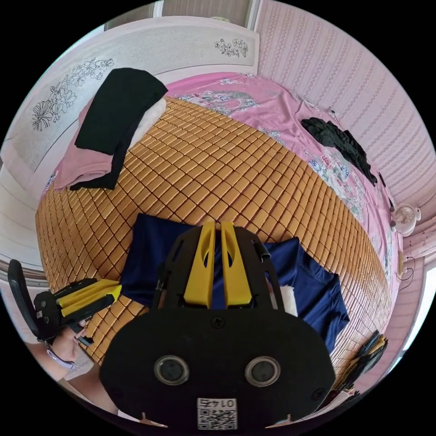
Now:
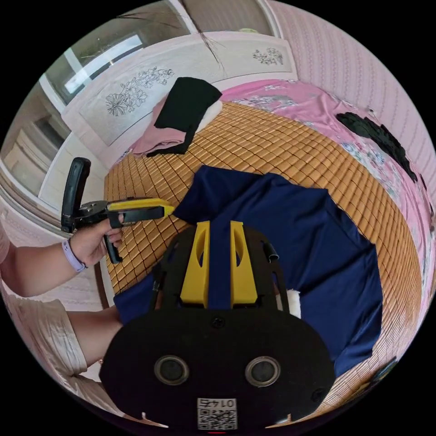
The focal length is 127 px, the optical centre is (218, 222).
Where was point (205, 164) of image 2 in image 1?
[144, 210]
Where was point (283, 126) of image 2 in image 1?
[245, 139]
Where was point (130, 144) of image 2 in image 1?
[55, 166]
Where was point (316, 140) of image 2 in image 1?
[285, 161]
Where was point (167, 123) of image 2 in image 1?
[90, 142]
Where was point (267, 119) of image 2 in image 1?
[224, 127]
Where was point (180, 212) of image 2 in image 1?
[128, 291]
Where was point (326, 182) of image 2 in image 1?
[297, 225]
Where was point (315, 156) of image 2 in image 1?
[285, 189]
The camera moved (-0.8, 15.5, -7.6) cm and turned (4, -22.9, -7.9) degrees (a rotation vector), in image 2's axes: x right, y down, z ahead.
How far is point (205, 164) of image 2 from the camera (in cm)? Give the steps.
Same point in image 1: (144, 210)
Lens distortion: too large to triangulate
Depth by eye: about 35.5 cm
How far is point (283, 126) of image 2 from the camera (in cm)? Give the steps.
Same point in image 1: (245, 139)
Lens distortion: too large to triangulate
Depth by eye: about 35.5 cm
